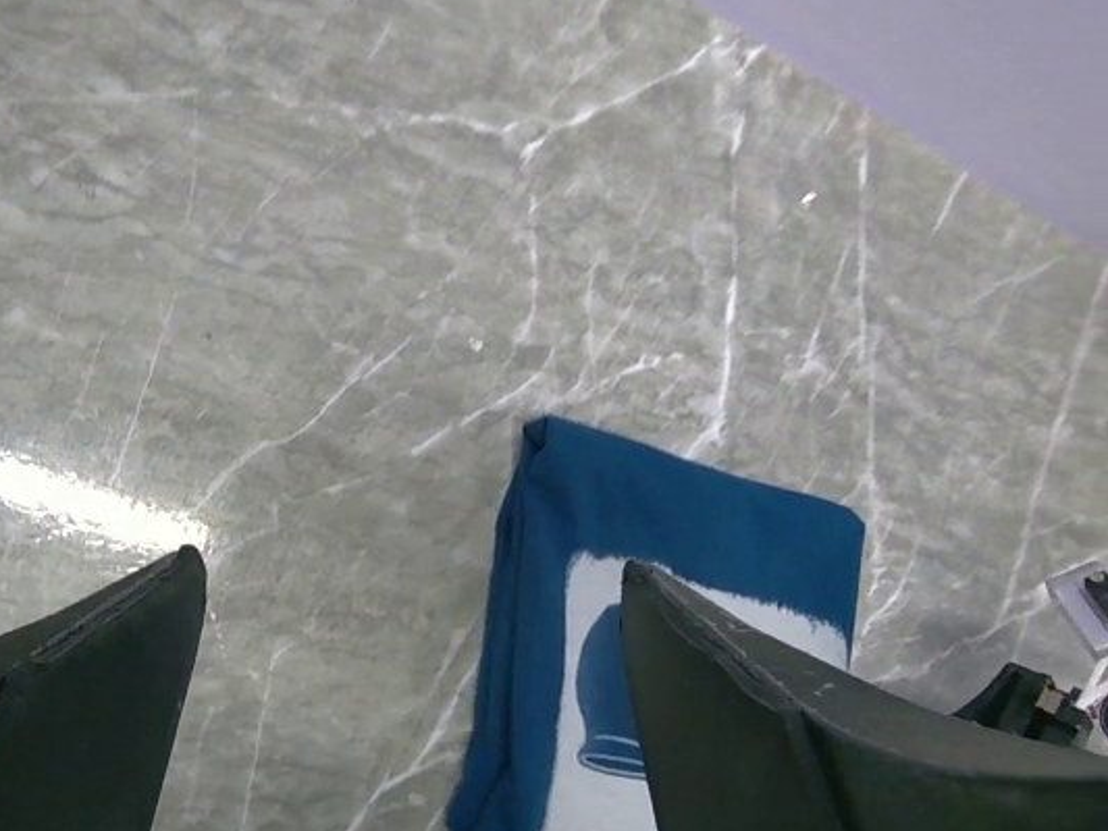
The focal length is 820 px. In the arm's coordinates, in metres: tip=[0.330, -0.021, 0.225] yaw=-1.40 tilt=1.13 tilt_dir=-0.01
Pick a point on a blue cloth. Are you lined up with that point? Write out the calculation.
Blue cloth: at (549, 811)
Where the gripper would land if lowered vertically: (248, 621)
Offset right in the image ≈ 0.135 m
Offset up in the image ≈ -0.080 m
Image right, in the arm's axes = (cos(yaw), sin(yaw)) = (cos(-1.40), sin(-1.40)) = (0.170, -0.985)
Image up, in the arm's axes = (-sin(yaw), cos(yaw)) = (0.985, 0.170)
Move = offset right × image right + offset up × image up = 0.135 × (0.170, -0.985) + (-0.080) × (0.985, 0.170) = (-0.056, -0.147) m
Target = tip + move = (0.330, -0.021) + (-0.056, -0.147) = (0.274, -0.168) m
Length of the move = √((-0.056)² + (-0.147)²) = 0.157 m
Lined up (within 0.02 m)? 0.157 ≥ 0.02, so no
